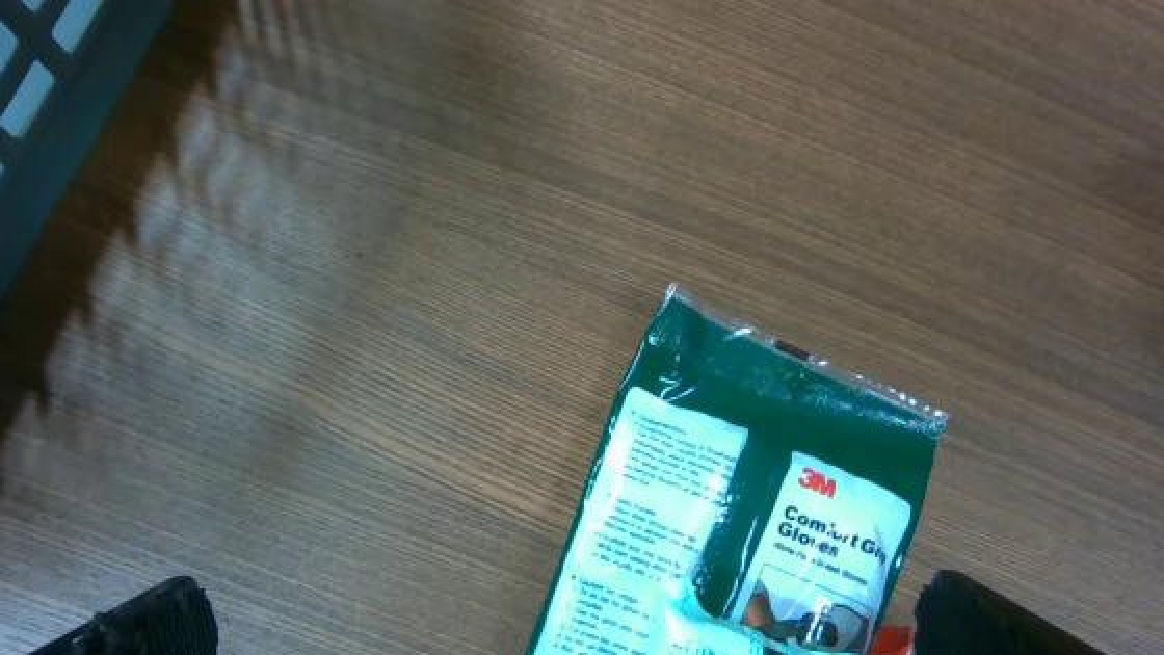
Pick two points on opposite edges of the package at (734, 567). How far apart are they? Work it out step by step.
Real size ≈ 12.7 cm
Opposite edges: (579, 513), (880, 618)
Size in pixels = √((880 − 579)² + (618 − 513)²) = 319 px
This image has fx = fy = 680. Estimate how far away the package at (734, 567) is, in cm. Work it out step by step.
Depth = focal length × real size ÷ size in pixels = 680 × 12.7 ÷ 319 = 27.1 cm
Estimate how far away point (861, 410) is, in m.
0.285
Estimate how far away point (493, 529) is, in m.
0.272
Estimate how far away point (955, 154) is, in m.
0.321
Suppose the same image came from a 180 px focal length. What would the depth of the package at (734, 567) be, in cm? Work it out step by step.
Depth = focal length × real size ÷ size in pixels = 180 × 12.7 ÷ 319 = 7.2 cm
